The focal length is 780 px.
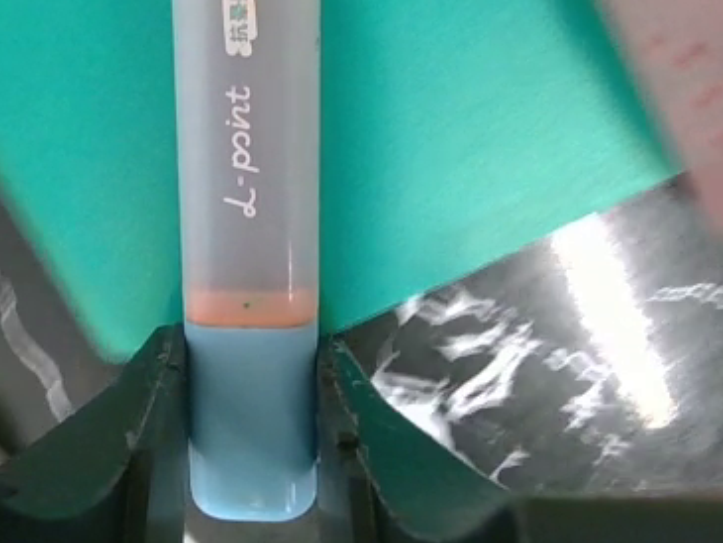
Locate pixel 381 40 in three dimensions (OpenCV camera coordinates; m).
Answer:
(0.003, -0.039, 0.131)

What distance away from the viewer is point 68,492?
0.070m

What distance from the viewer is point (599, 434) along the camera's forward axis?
161mm

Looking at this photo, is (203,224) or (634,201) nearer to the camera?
(203,224)

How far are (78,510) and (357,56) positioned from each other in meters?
0.094

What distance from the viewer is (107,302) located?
0.149 meters

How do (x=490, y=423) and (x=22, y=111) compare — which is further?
(x=490, y=423)

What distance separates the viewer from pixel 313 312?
0.133 m

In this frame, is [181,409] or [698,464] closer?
[181,409]

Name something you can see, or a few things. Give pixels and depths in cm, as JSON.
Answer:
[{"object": "green mat", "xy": [424, 0], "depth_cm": 12.9}, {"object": "teal marker", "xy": [248, 60], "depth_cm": 11.7}]

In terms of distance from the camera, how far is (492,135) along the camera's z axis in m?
0.138

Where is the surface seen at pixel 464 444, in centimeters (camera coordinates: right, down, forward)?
(2.0, 3.5, 16.2)

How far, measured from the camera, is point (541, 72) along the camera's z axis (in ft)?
0.440

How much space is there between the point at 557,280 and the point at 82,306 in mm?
92

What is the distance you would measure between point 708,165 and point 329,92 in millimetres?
62

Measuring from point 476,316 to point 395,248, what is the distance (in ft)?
0.071

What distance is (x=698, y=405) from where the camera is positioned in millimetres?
159

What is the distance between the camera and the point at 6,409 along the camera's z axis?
0.524 ft
